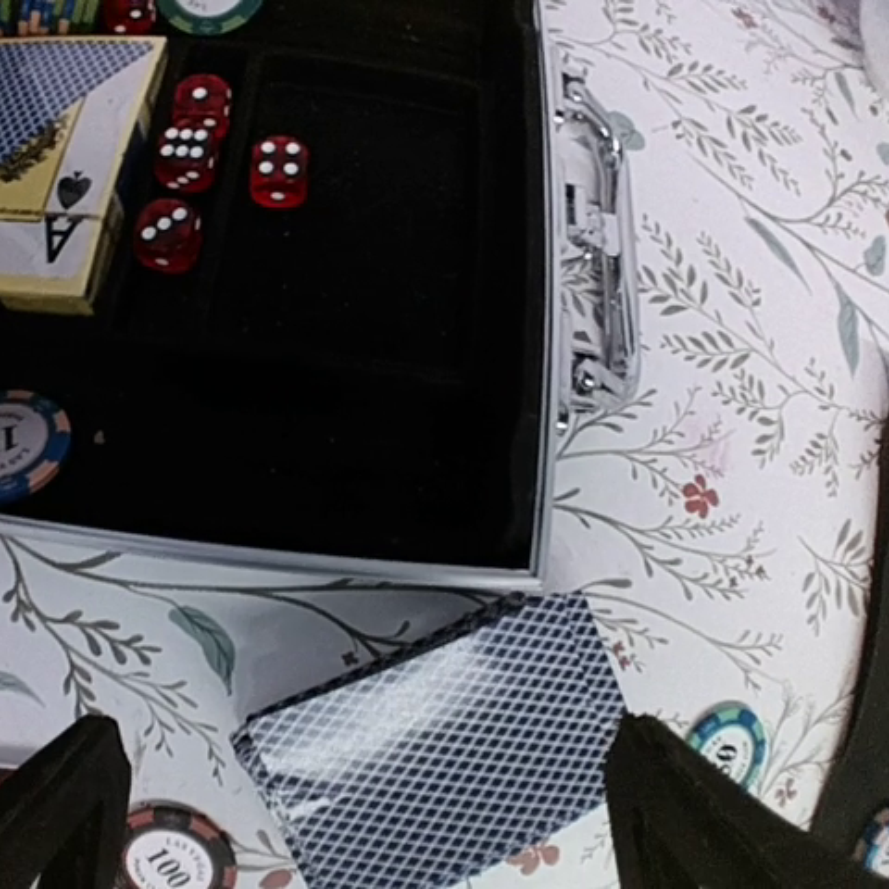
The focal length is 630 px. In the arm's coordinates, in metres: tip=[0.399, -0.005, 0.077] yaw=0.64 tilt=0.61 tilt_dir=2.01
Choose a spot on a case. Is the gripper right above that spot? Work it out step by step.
Case: pixel (339, 399)
Spot straight below the gripper: (341, 688)
Gap right in the image ~ 0.001 m
Gap up in the image ~ 0.072 m
Image right, in the arm's axes = (cos(yaw), sin(yaw)) = (cos(0.64), sin(0.64)) = (0.802, 0.597)
Image up, in the arm's axes = (-sin(yaw), cos(yaw)) = (-0.597, 0.802)
Move = gap right * image right + gap up * image up = 0.001 * (0.802, 0.597) + 0.072 * (-0.597, 0.802) = (-0.042, 0.058) m
Target = tip + move = (0.399, -0.005) + (-0.042, 0.058) = (0.357, 0.053) m
Distance to move = sqrt((-0.042)**2 + 0.058**2) = 0.072 m
Lined up (within 0.02 m)? 0.072 >= 0.02, so no
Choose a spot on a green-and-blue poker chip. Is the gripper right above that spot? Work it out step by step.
Green-and-blue poker chip: pixel (730, 732)
Spot straight below the gripper: (341, 688)
Gap right in the image ~ 0.135 m
Gap up in the image ~ -0.037 m
Image right, in the arm's axes = (cos(yaw), sin(yaw)) = (cos(0.64), sin(0.64)) = (0.802, 0.597)
Image up, in the arm's axes = (-sin(yaw), cos(yaw)) = (-0.597, 0.802)
Move = gap right * image right + gap up * image up = 0.135 * (0.802, 0.597) + (-0.037) * (-0.597, 0.802) = (0.130, 0.051) m
Target = tip + move = (0.399, -0.005) + (0.130, 0.051) = (0.529, 0.046) m
Distance to move = sqrt(0.130**2 + 0.051**2) = 0.140 m
Lined up (within 0.02 m)? 0.140 >= 0.02, so no
